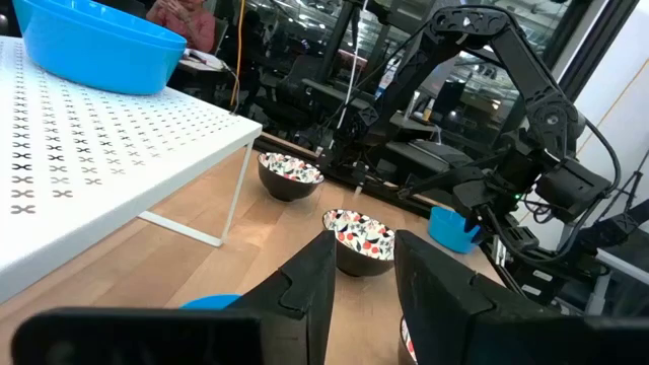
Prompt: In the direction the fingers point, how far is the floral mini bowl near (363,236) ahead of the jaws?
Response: 34.5 cm

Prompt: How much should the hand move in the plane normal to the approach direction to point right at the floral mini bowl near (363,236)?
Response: Right by 4.3 cm, down by 18.6 cm

